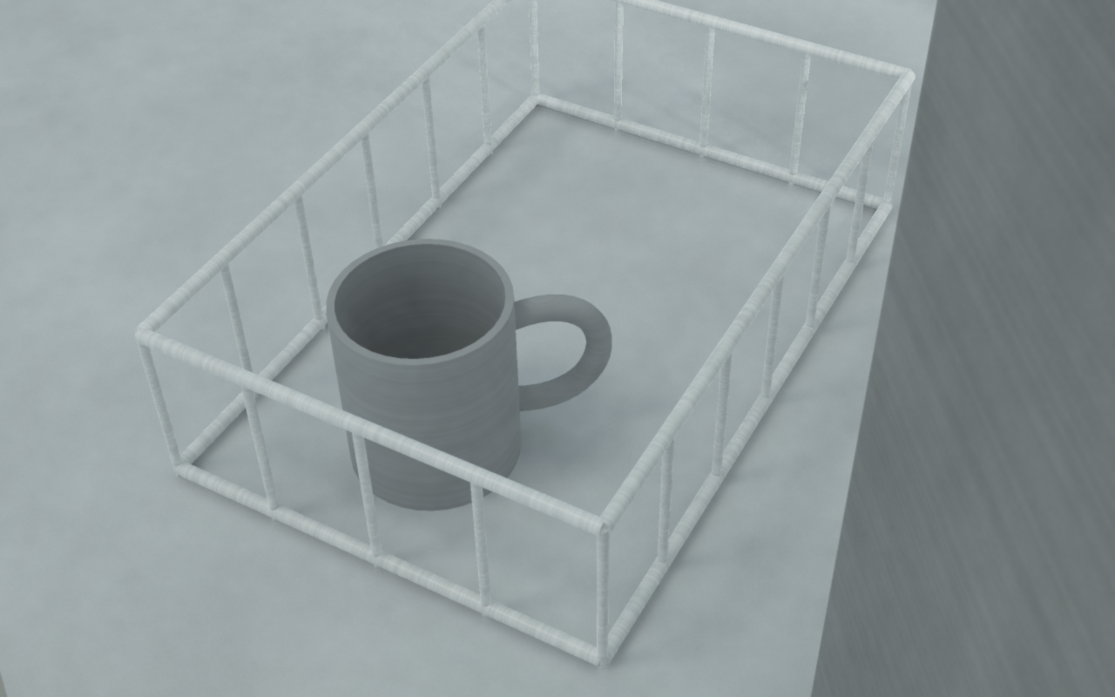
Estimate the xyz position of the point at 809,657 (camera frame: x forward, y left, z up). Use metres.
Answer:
(0.512, -0.086, -0.106)

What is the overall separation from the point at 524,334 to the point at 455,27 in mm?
243

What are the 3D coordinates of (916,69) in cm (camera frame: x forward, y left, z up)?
(76.6, -18.4, 14.3)

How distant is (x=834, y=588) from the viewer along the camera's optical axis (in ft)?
1.353

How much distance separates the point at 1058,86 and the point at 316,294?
0.422 meters

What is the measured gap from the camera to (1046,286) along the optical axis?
0.250 meters

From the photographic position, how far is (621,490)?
0.467 meters

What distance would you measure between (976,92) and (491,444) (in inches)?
12.09

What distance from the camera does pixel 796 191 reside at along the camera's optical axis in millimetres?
696

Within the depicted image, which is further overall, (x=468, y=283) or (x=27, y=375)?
(x=27, y=375)

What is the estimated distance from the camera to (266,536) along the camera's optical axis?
554 millimetres

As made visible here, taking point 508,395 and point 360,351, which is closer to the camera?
point 360,351

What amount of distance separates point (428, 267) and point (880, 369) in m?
0.249

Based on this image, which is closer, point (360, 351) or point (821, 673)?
point (821, 673)

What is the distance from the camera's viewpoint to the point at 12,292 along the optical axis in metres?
0.654

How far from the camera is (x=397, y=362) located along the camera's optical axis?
1.670ft

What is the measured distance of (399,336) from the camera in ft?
1.909

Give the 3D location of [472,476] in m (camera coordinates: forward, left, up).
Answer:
(0.474, 0.027, -0.040)

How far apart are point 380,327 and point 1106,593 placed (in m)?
0.371

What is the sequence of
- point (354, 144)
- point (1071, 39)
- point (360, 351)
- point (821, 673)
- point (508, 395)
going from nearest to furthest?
point (1071, 39), point (821, 673), point (360, 351), point (508, 395), point (354, 144)

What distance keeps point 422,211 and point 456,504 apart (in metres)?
0.171

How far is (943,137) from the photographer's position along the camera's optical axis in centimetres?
29.1

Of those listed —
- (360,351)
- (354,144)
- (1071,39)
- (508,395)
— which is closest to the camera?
(1071,39)
